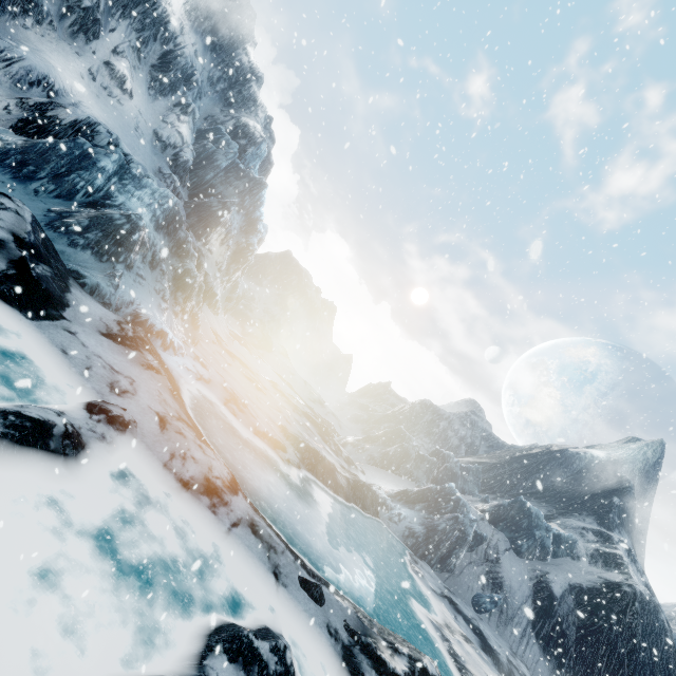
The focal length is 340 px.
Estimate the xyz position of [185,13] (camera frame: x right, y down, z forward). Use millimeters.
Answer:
(-13900, -29579, 30781)

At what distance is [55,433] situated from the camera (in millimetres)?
5457

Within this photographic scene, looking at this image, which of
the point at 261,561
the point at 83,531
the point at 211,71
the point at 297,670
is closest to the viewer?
the point at 83,531

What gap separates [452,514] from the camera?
28375 mm

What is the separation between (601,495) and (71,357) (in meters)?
56.3

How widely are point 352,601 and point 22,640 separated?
8970 mm

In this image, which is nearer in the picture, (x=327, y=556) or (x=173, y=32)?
(x=327, y=556)

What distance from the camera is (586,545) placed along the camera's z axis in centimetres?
3381

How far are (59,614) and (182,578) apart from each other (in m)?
2.16

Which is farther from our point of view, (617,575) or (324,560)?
(617,575)

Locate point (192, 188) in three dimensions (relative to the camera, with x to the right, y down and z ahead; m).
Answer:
(-13.24, -13.62, 30.81)

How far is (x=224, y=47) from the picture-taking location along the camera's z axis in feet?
118

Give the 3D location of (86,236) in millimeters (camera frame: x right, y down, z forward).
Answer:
(-9747, -3944, 13078)

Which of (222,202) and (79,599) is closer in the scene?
(79,599)

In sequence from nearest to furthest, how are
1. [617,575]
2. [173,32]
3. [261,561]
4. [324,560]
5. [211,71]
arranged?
1. [261,561]
2. [324,560]
3. [173,32]
4. [617,575]
5. [211,71]

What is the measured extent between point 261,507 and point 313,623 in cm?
388

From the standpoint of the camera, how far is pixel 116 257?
13.9m

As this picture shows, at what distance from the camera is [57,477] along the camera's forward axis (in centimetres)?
516

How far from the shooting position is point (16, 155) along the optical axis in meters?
13.1

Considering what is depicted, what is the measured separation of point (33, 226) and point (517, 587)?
119ft

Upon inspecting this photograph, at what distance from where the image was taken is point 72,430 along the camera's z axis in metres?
5.75

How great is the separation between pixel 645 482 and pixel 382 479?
40.3 m

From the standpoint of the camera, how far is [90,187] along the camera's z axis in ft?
48.0
